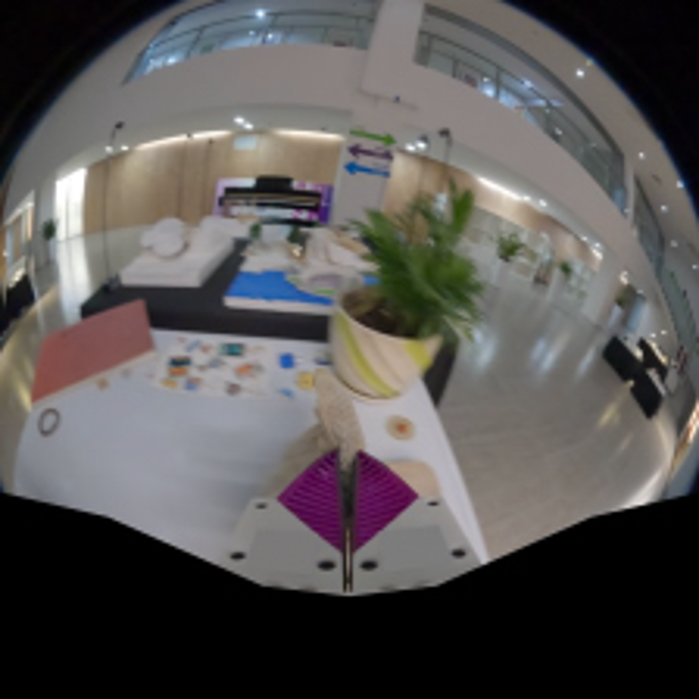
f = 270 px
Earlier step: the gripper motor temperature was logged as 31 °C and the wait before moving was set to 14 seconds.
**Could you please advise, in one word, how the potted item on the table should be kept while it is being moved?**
Upright

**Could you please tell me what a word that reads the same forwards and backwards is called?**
A palindrome

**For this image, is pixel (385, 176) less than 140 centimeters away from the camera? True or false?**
False.

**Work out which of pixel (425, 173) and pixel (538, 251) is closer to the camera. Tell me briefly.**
That would be pixel (425, 173).

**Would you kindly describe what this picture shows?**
A gripper with purple ridged fingers is over a white table holding a potted plant, a reddish flat item and various small objects, inside a bright, spacious hall.

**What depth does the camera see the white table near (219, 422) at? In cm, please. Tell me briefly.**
The depth is 35.9 centimeters.

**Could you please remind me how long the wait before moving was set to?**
The wait before moving was set to 14 seconds.

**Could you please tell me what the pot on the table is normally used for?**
It is normally used to hold soil and a growing plant.

